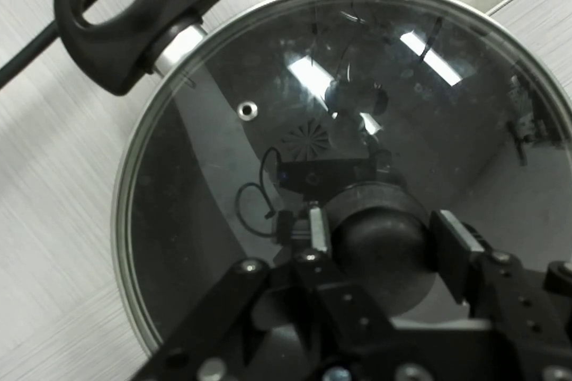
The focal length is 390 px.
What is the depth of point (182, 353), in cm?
8.6
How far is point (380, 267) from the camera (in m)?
0.155
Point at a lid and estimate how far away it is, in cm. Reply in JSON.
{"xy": [338, 94], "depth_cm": 19.7}
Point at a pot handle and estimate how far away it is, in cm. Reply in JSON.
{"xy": [116, 46], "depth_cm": 19.5}
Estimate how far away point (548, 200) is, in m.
0.210
